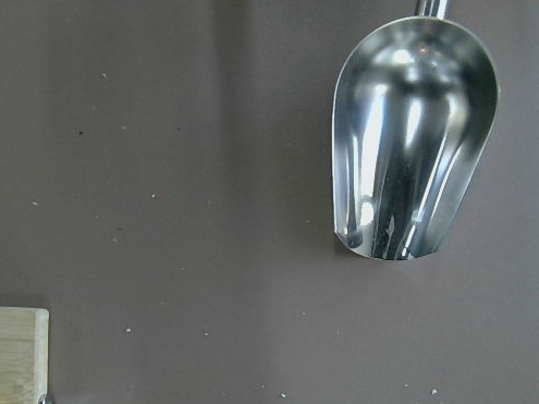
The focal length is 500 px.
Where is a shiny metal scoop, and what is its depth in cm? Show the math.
Location: (414, 142)
Edges: (332, 130), (490, 130)
Span in pixels = 490 − 332 = 158 px
Actual span ≈ 9.5 cm
Depth = focal length × actual span ÷ span in pixels = 500 × 9.5 ÷ 158 = 30.1 cm
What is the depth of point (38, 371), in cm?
34.7
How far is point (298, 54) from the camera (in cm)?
34.6
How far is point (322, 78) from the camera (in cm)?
34.6
